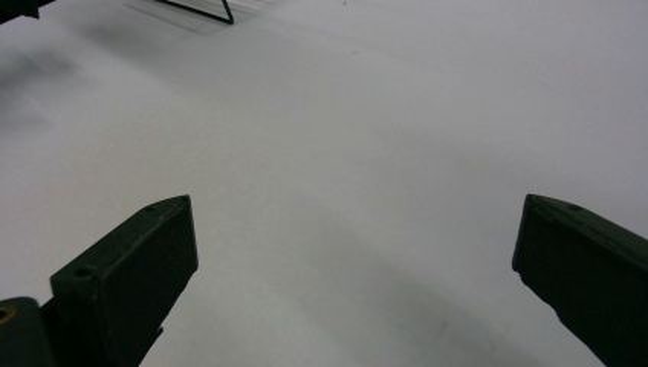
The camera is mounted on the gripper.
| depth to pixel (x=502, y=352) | 12.8 cm. |
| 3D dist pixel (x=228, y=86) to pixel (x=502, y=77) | 20.4 cm. |
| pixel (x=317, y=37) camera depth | 29.5 cm. |
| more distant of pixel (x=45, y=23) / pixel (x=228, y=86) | Pixel (x=45, y=23). |
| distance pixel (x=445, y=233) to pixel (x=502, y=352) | 5.4 cm. |
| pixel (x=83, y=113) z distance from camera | 27.8 cm. |
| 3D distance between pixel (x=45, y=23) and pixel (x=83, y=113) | 25.2 cm. |
